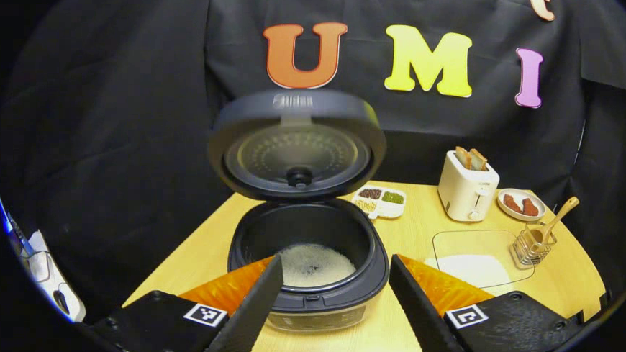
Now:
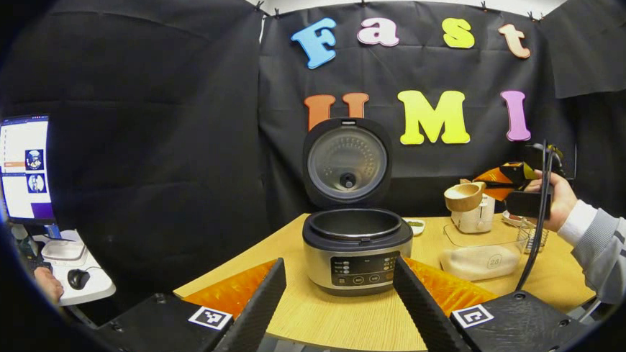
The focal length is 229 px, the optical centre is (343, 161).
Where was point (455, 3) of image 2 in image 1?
out of view
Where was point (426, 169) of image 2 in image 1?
[413, 123]
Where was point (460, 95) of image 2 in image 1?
[467, 40]
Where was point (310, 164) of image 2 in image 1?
[241, 150]
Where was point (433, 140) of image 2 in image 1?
[426, 88]
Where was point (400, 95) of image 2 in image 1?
[389, 29]
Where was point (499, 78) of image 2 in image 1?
[516, 33]
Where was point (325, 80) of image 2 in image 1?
[293, 9]
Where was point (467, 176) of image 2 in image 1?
[464, 139]
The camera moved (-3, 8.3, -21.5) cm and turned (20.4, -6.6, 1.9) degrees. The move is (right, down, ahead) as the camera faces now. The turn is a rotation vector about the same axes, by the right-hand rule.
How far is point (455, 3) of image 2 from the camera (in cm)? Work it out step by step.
Same point in image 1: out of view, so can't triangulate
Estimated depth ≈ 93.4 cm
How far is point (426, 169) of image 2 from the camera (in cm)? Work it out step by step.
Same point in image 1: (413, 123)
Lens distortion: too large to triangulate
Estimated depth ≈ 100.3 cm
